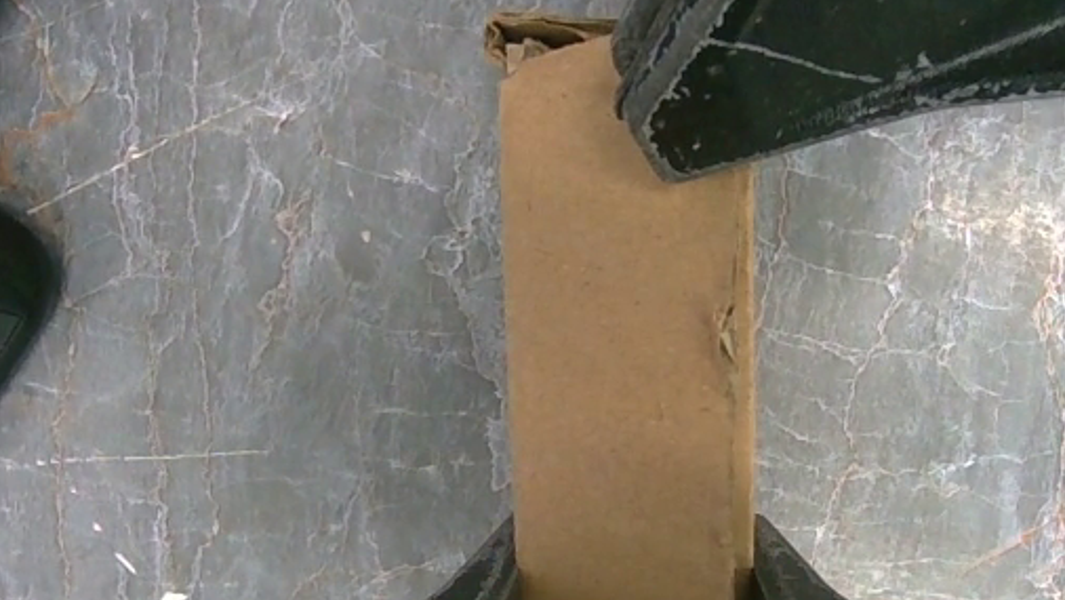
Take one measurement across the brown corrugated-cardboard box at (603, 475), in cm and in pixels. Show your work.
True size ≈ 2.9 cm
Opposite edges: (514, 479), (752, 470)
Size in pixels = √((752 - 514)² + (479 - 470)²) = 238 px
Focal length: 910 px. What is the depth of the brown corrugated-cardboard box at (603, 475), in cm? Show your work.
Depth = focal length × true size / size in pixels = 910 × 2.9 / 238 = 11.1 cm
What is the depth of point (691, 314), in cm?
10.4
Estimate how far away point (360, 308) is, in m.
0.248
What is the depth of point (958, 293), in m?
0.234
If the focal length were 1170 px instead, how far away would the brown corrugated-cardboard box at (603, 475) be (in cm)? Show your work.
Depth = focal length × true size / size in pixels = 1170 × 2.9 / 238 = 14.3 cm
